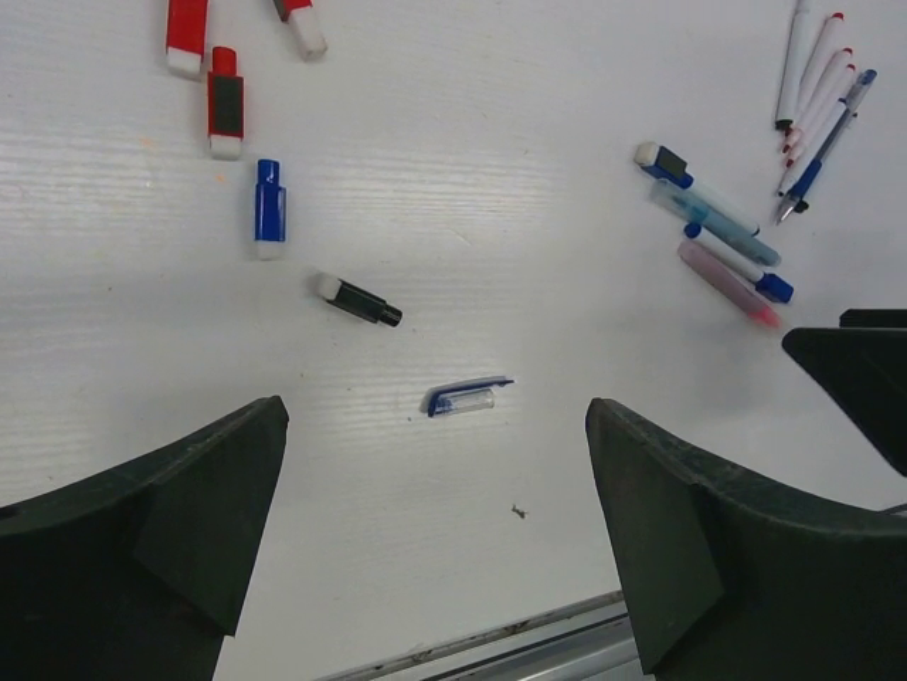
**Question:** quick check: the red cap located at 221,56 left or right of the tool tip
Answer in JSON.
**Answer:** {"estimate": "left"}

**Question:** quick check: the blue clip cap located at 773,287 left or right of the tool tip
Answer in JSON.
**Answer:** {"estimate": "right"}

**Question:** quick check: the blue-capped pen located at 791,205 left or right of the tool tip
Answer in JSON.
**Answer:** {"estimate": "right"}

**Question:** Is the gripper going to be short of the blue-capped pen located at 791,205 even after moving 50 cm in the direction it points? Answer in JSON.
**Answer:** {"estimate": false}

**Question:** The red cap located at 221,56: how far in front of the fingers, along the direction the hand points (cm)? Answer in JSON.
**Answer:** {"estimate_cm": 13.9}

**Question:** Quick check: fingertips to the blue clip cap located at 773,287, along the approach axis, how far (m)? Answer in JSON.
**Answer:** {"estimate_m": 0.180}

